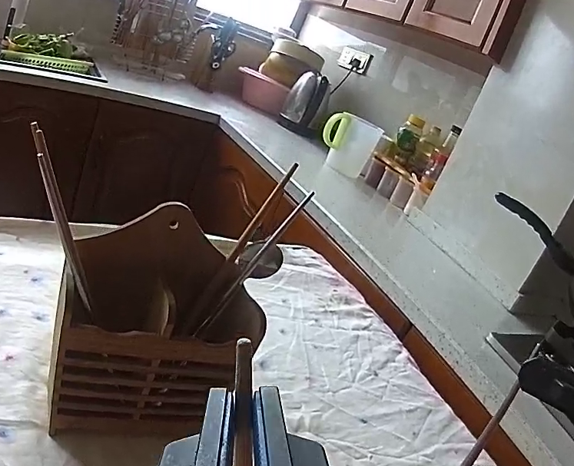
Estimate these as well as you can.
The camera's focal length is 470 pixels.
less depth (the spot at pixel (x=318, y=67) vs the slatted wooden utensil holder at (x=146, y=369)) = slatted wooden utensil holder at (x=146, y=369)
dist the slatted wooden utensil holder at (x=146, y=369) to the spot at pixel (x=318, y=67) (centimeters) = 163.2
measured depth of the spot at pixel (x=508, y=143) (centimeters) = 97.1
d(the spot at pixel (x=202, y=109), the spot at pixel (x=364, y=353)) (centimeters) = 99.4
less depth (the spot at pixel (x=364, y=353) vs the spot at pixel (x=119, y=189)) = spot at pixel (x=364, y=353)
